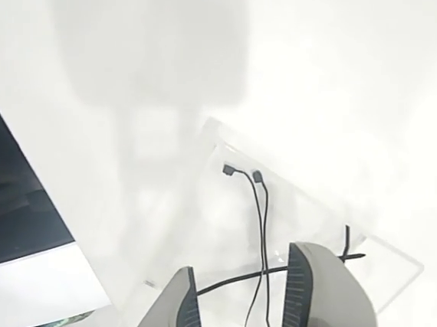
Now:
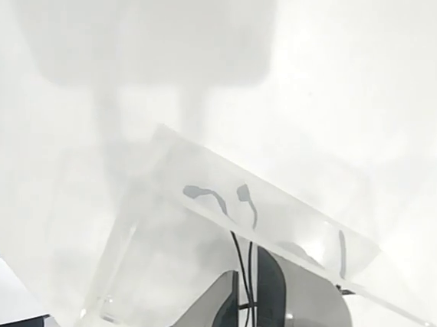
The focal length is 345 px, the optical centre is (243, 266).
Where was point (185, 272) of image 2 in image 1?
[225, 231]
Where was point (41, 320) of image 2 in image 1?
out of view
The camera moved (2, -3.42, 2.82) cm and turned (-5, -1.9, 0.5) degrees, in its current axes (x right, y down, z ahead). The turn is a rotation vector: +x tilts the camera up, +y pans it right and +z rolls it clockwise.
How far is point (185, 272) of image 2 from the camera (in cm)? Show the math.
Match in image 1: (225, 231)
Lens distortion: small
With the camera's turn undone = (225, 231) rotated by (5, 1.9, -0.5) degrees = (236, 200)
Shift in y = 200 - 272 = -72 px
Pixels from centre = 200 - 266 = -66 px
Depth = (focal length * move down - pixels from centre * move ahead) / shift = (345 * (-3.42) - (-66) * 2.82) / (-72) = (-1179.9 - (-186.12)) / (-72) = -993.78 / (-72) = 13.8 cm
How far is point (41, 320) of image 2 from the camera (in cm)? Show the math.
Match in image 1: out of view, so can't triangulate
Depth ≈ 86.0 cm
